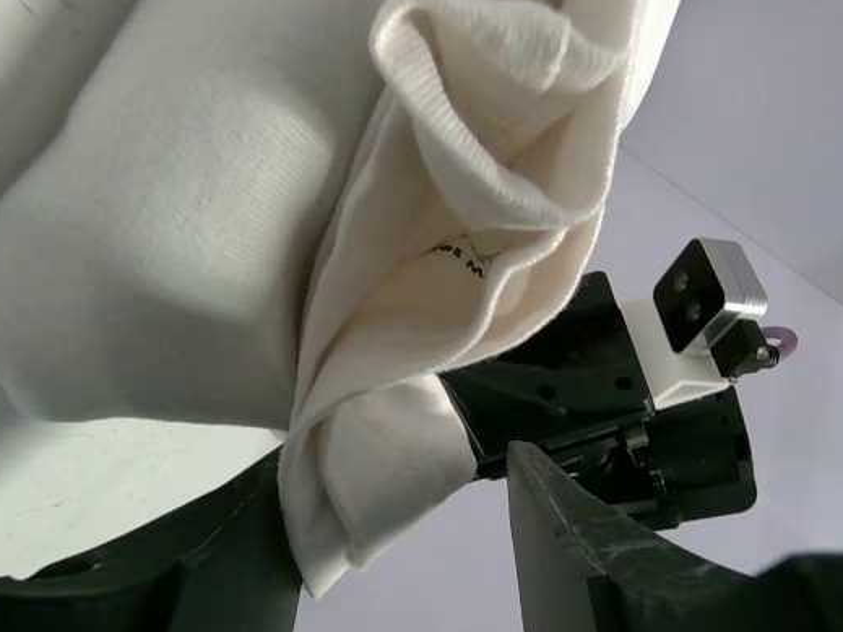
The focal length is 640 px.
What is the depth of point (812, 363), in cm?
79.4
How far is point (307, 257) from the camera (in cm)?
10.1
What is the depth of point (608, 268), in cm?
81.4
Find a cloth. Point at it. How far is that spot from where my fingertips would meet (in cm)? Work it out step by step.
Where the fingertips would meet: at (409, 455), depth ≈ 14.9 cm
Cloth: at (161, 272), depth ≈ 8.3 cm
Forward = object depth - fingertip depth = 8.3 - 14.9 = -6.6 cm
Right of the fingertips ≈ -3.0 cm
Down from the fingertips ≈ -3.1 cm
Straight-line distance = √(forward² + right² + down²) = √((-6.6)² + (-3.0)² + (-3.1)²) = 7.9 cm
